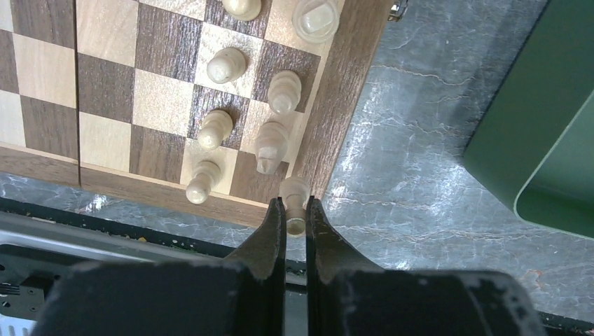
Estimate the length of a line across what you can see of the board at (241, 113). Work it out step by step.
Real span: about 14.9 cm
Opposite edges: (77, 113), (351, 113)
Span in the image = 351 - 77 = 274 px
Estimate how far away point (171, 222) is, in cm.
22.4
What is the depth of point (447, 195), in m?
0.219
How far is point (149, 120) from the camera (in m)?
0.164
